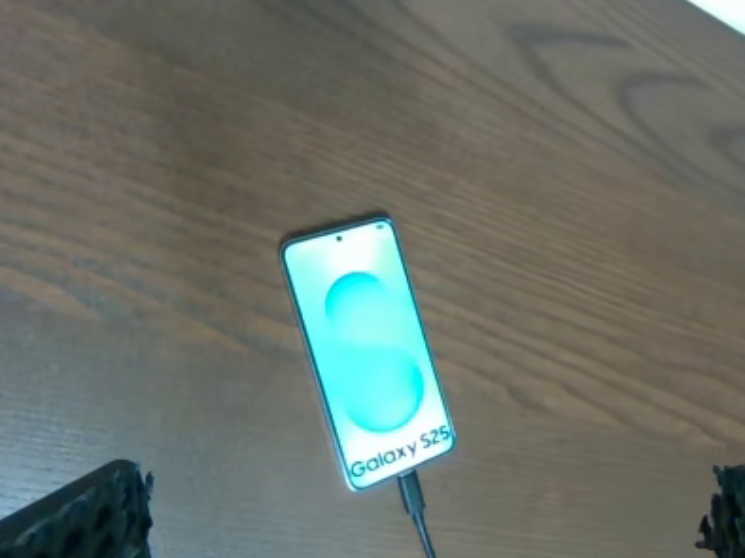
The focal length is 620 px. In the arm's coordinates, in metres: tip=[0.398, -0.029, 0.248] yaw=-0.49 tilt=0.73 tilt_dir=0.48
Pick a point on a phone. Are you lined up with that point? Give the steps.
Phone: pixel (345, 265)
Where the gripper would land if it went straight down: (208, 399)
Gap right in the image ≈ 0.070 m
Gap up in the image ≈ 0.076 m
Image right, in the arm's axes = (cos(yaw), sin(yaw)) = (cos(-0.49), sin(-0.49)) = (0.882, -0.471)
Image up, in the arm's axes = (-sin(yaw), cos(yaw)) = (0.471, 0.882)
Move = gap right × image right + gap up × image up = 0.070 × (0.882, -0.471) + 0.076 × (0.471, 0.882) = (0.098, 0.034) m
Goal = tip + move = (0.398, -0.029) + (0.098, 0.034) = (0.496, 0.005) m
Length of the move = √(0.098² + 0.034²) = 0.104 m
Lined up (within 0.02 m)? 0.104 ≥ 0.02, so no
